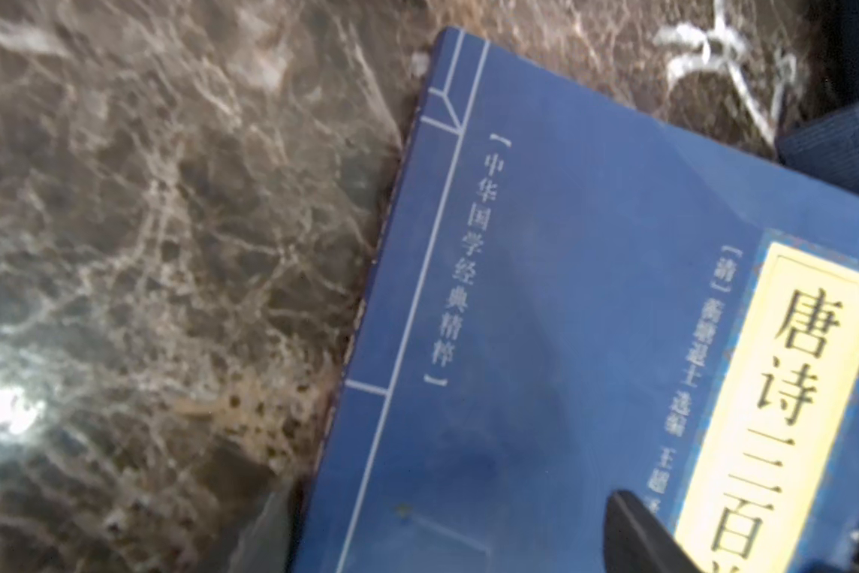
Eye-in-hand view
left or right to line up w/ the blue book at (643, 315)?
The answer is right.
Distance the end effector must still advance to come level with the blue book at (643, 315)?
That'd be 2.8 centimetres.
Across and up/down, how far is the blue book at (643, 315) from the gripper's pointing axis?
Shift 4.5 centimetres right and 2.4 centimetres up.
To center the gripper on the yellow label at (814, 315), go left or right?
Right for the yellow label at (814, 315).
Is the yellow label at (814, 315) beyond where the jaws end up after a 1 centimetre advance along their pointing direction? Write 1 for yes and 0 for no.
1
